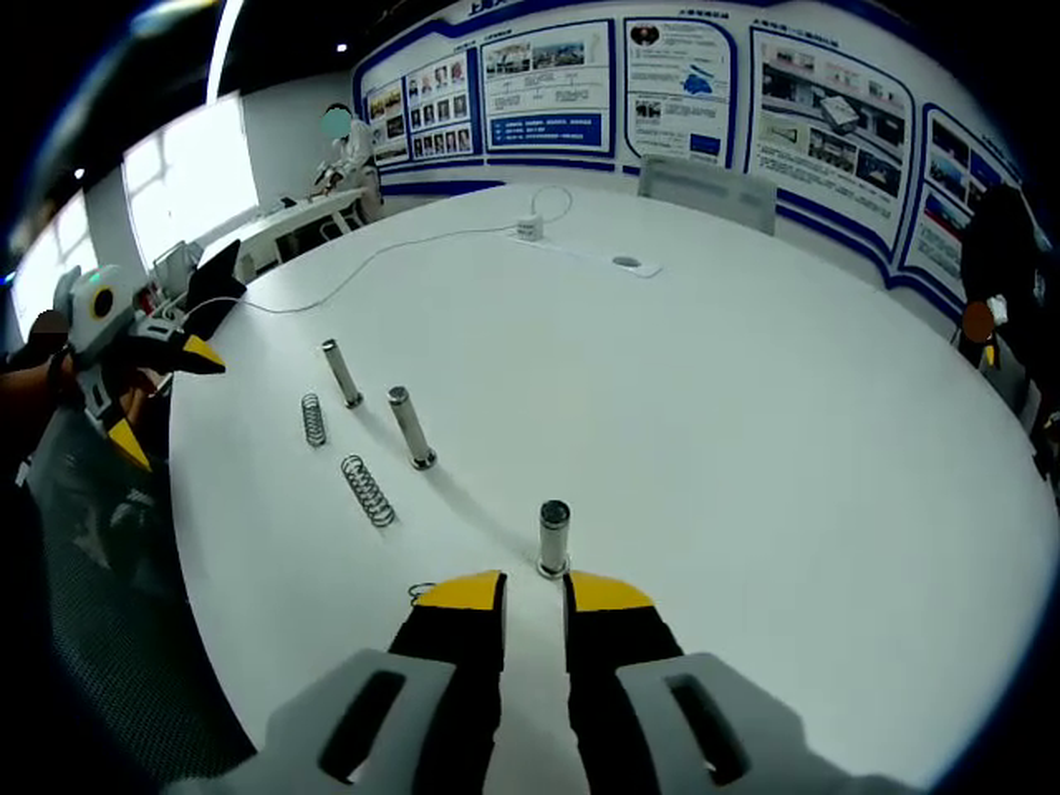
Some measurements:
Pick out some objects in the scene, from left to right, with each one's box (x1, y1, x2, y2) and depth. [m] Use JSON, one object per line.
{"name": "white desk", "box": [202, 189, 364, 272], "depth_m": 1.330}
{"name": "metal coil spring", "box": [301, 393, 326, 447], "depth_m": 0.228}
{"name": "metal pin", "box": [321, 340, 363, 407], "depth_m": 0.214}
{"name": "metal coil spring", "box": [341, 455, 396, 528], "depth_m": 0.201}
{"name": "metal pin", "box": [388, 386, 437, 470], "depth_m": 0.207}
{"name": "white plug adapter", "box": [517, 214, 543, 242], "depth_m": 0.492}
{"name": "metal pin", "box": [537, 500, 570, 580], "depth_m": 0.147}
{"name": "grey chair", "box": [638, 156, 777, 235], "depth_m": 0.757}

